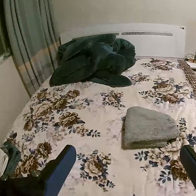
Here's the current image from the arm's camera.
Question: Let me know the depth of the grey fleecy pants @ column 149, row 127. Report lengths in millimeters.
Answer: about 626 mm

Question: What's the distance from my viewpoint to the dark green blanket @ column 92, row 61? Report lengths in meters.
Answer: about 1.162 m

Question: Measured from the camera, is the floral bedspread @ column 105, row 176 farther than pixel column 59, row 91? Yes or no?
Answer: no

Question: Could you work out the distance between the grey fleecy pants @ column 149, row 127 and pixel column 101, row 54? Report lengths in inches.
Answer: about 30.8 in

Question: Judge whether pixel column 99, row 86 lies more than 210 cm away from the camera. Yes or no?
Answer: no

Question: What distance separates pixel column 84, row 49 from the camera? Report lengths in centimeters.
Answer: about 125.0 cm

